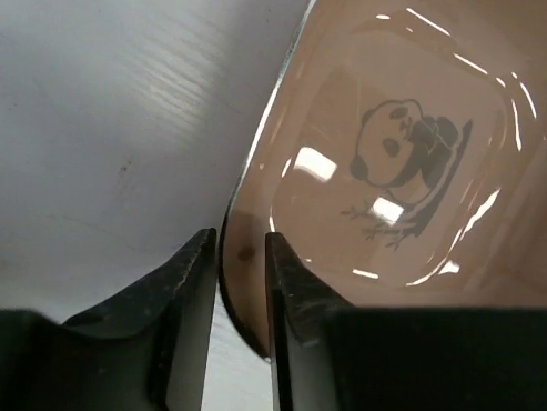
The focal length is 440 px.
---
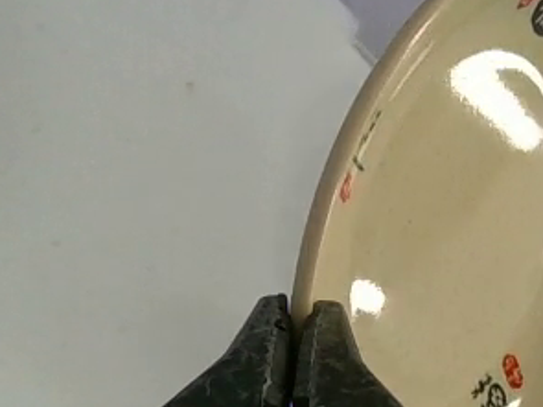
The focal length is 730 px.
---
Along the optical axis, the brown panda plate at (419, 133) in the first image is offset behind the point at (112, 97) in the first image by 42mm.
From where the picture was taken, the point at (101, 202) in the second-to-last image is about 133mm away.
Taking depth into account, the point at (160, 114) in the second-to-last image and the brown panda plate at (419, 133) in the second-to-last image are 97mm apart.
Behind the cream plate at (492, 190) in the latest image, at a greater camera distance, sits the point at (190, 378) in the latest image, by 288mm.
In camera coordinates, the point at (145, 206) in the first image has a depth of 138mm.
